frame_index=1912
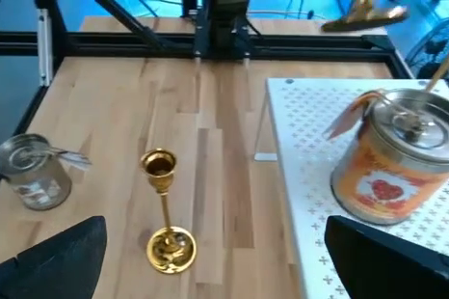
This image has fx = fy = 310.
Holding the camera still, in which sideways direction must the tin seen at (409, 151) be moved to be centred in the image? left
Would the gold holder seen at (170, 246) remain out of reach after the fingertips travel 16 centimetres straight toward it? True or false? True
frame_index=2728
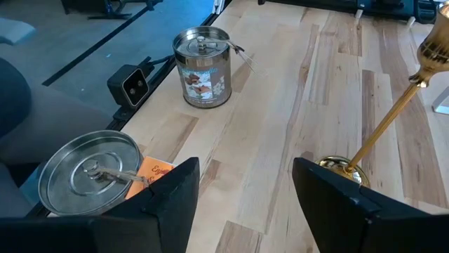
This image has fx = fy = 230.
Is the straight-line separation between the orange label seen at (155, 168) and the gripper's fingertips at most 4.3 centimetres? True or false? False
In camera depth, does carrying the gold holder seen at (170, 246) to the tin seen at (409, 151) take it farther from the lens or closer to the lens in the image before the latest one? closer
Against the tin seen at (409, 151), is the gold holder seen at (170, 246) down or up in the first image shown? down
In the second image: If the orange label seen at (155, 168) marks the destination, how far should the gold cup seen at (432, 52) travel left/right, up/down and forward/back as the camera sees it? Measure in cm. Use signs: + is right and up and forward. -17.6, -7.5, 5.0
